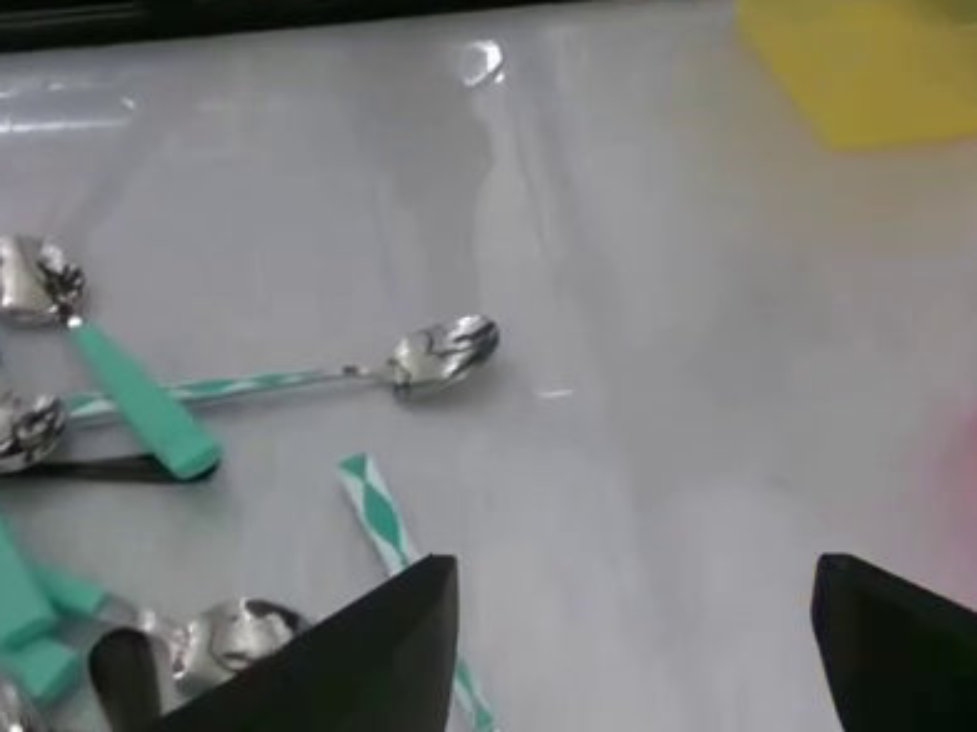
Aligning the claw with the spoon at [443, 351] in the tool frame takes 5.7 centimeters to the left and 2.3 centimeters down.
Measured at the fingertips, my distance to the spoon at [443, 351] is 23.5 centimeters.
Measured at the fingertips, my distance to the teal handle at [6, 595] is 24.3 centimeters.
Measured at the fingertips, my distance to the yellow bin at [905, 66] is 38.5 centimeters.
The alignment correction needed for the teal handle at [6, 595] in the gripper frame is 18.9 centimeters to the left and 8.1 centimeters down.
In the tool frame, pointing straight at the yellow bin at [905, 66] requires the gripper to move up.
